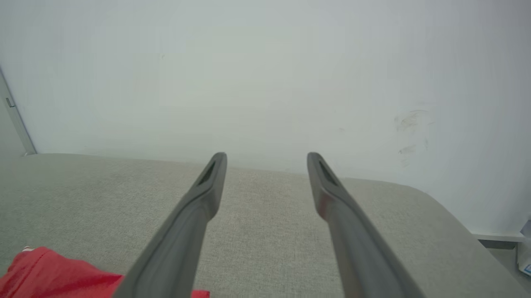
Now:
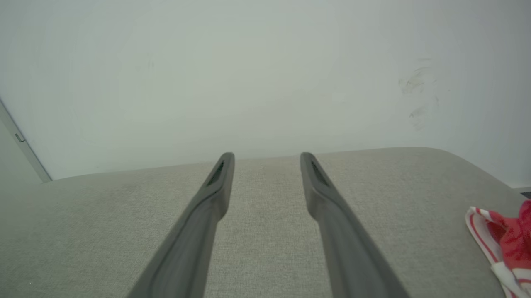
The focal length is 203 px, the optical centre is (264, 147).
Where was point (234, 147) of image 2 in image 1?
[227, 151]
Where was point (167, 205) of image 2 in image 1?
[154, 204]
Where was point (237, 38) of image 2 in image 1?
[250, 49]
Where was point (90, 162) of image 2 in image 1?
[79, 140]
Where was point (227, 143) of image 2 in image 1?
[220, 147]
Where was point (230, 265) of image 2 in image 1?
[209, 278]
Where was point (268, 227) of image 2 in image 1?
[250, 245]
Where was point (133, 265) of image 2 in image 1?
[114, 262]
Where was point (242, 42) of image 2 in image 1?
[254, 54]
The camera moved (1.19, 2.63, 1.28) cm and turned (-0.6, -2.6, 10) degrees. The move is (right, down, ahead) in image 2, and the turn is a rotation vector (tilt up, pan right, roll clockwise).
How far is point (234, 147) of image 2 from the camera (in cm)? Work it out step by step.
In image 1: (227, 151)
Lens distortion: small
Without the rotation = (227, 151) rotated by (0.6, 2.6, -10) degrees = (237, 154)
Disparity in y = 154 − 147 = 7 px, too small to triangulate
Estimated depth ≈ 65.7 cm
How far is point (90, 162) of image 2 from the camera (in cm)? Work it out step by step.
In image 1: (79, 140)
Lens distortion: too large to triangulate
Estimated depth ≈ 76.4 cm
